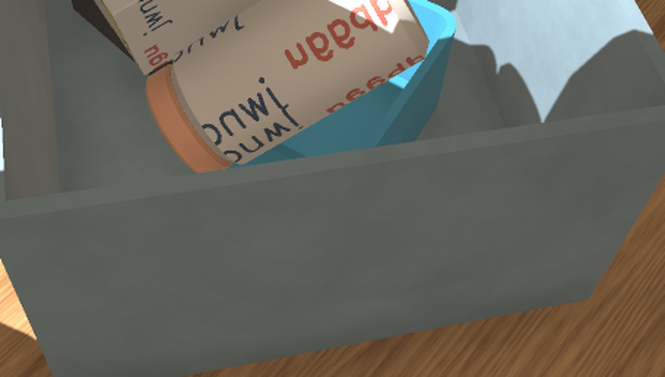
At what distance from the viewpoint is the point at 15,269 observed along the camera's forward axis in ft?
1.254

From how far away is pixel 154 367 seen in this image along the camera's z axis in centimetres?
48.5

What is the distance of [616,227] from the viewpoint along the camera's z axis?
475mm

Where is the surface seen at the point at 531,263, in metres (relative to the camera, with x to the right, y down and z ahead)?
(0.105, 0.040, 0.487)

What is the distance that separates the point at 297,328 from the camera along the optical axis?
1.593 feet

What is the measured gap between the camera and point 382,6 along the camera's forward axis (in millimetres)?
425

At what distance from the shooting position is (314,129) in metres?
0.597

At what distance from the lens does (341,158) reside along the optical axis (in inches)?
14.92

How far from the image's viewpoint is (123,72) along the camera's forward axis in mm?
618

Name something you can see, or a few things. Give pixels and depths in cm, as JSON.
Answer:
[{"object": "jar", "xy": [287, 62], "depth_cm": 43.5}]

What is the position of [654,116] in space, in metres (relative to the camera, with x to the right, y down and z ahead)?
(0.141, -0.032, 0.403)
